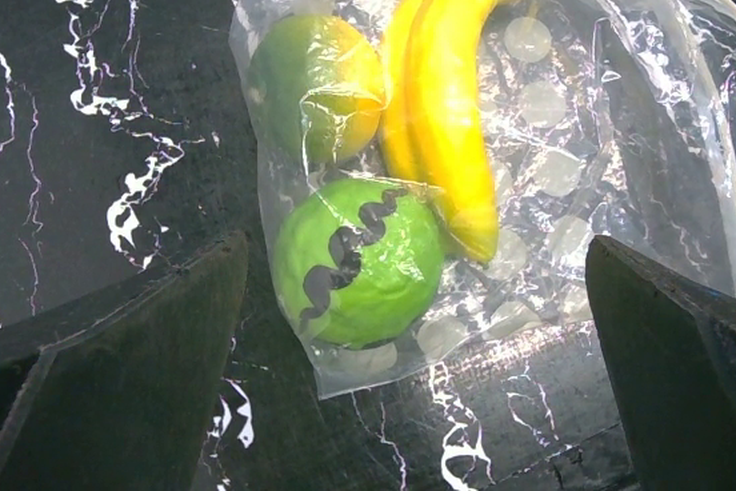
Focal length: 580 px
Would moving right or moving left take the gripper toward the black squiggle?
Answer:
left
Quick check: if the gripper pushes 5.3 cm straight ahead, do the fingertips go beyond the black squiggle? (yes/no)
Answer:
Yes
